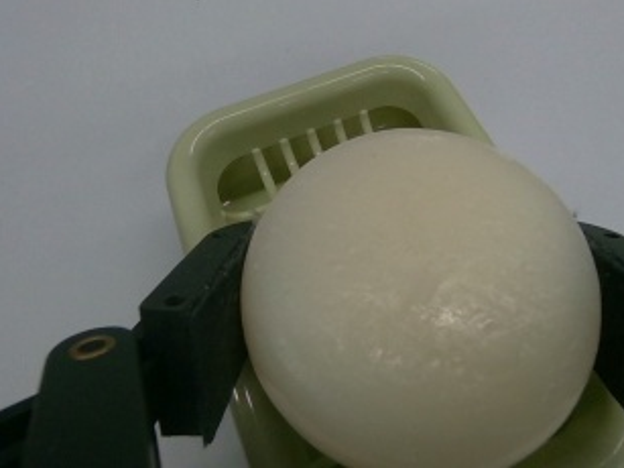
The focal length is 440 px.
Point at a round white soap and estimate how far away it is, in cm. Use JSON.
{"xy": [423, 300], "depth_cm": 6.7}
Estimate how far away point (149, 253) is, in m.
0.141
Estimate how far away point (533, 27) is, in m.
0.178
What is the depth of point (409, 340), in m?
0.065
